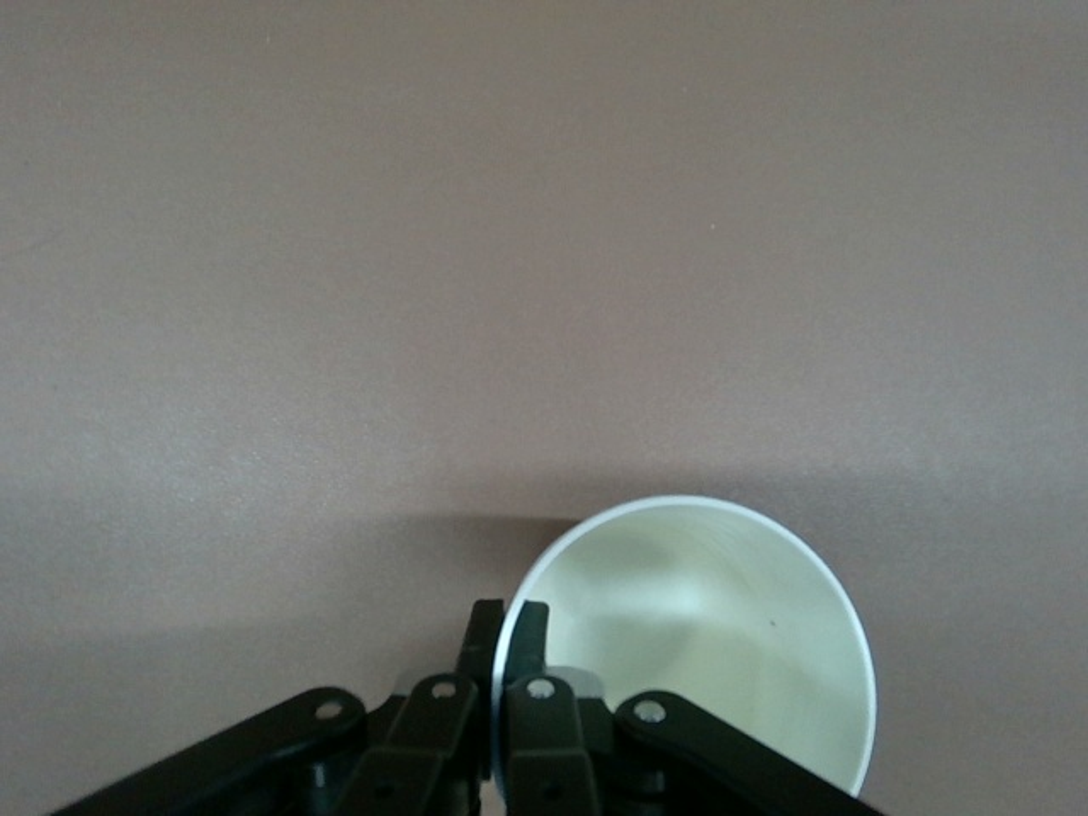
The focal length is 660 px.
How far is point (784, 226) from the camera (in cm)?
23.8
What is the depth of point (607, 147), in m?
0.233
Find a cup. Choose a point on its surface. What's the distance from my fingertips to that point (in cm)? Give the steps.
Where the fingertips would meet: pixel (508, 664), depth: about 16.4 cm
Cup: pixel (689, 595), depth: about 19.6 cm
Ahead = object depth - fingertip depth = 19.6 - 16.4 = 3.2 cm
Right of the fingertips: about 5.2 cm
Down from the fingertips: about -0.8 cm
Total distance = sqrt(ahead^2 + right^2 + down^2) = sqrt(3.2^2 + 5.2^2 + (-0.8)^2) = 6.2 cm
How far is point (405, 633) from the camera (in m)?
0.207
